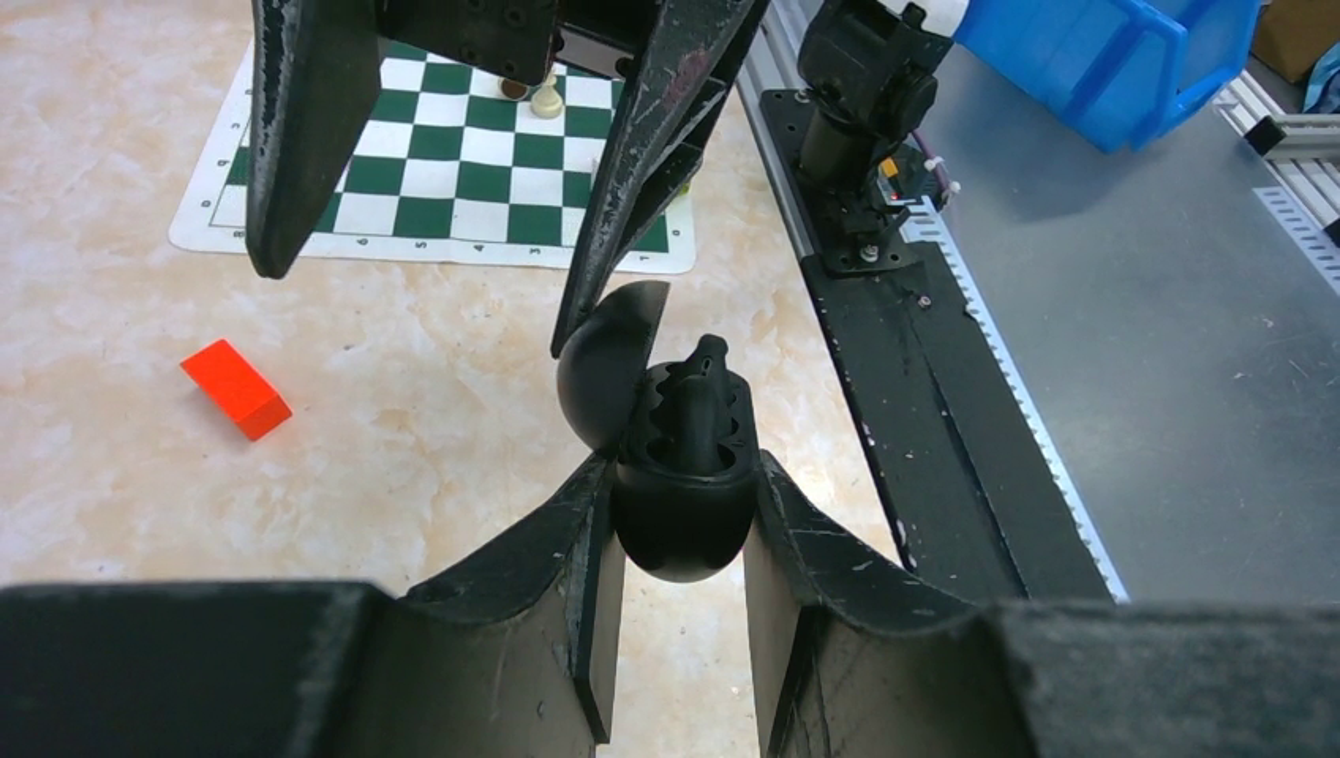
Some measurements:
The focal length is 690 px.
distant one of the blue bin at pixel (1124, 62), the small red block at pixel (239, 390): The blue bin.
